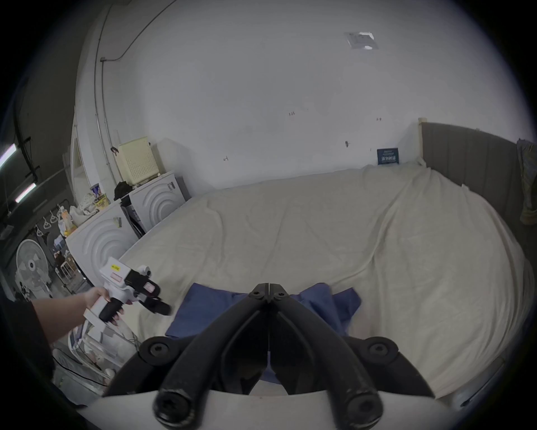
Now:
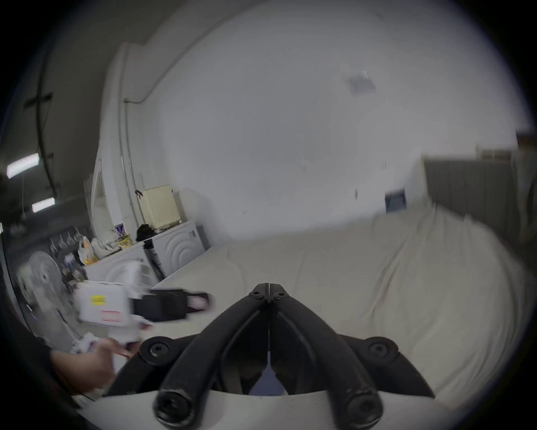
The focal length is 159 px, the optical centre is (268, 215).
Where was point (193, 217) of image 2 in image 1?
[171, 168]
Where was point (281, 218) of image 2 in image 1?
[265, 165]
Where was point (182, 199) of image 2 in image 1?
[161, 151]
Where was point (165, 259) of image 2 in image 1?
[143, 215]
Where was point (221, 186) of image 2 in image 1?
[201, 132]
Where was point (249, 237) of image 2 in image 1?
[231, 185]
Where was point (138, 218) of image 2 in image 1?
[115, 176]
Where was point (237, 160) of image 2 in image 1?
[219, 103]
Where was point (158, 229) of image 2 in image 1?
[135, 185]
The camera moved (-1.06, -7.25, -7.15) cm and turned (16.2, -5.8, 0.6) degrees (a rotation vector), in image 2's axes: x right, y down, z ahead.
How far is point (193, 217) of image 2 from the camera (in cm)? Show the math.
In image 1: (171, 168)
Lens distortion: too large to triangulate
Estimated depth ≈ 180.8 cm
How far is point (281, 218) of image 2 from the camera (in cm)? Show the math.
In image 1: (265, 165)
Lens distortion: small
Without the rotation = (265, 165) rotated by (-16.2, 5.8, -0.6) degrees = (281, 211)
Disparity in y = 211 − 218 = -7 px, too small to triangulate
Estimated depth ≈ 135.8 cm
